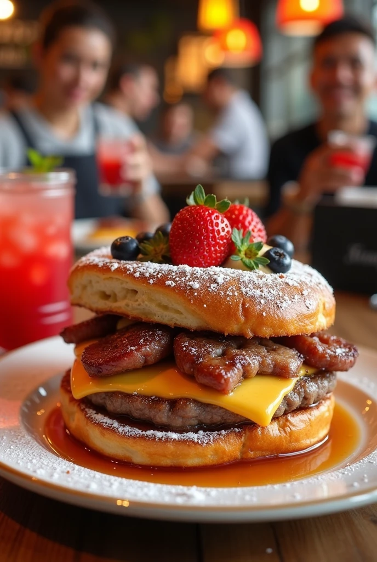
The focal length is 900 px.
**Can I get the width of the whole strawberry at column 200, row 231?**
2.7 cm

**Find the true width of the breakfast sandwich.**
11.9 cm

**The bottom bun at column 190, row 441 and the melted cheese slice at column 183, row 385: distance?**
2.4 cm

